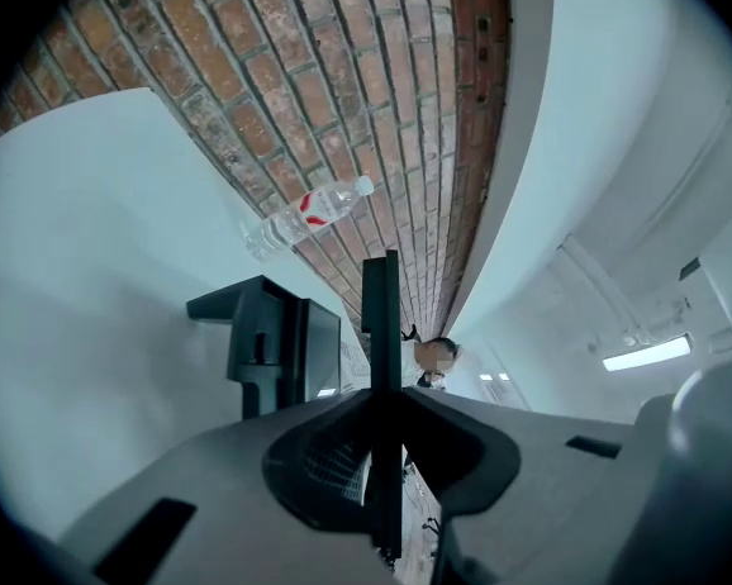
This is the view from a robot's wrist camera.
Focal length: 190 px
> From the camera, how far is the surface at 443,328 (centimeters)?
roughly 236.5 cm
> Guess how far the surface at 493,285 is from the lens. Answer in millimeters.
roughly 1293 mm
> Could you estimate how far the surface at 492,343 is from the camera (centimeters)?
roughly 299.6 cm
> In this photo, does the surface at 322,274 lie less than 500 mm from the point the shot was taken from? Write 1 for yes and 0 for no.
0
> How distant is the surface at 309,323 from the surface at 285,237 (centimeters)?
roughly 21.0 cm
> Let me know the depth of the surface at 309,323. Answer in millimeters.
roughly 144 mm
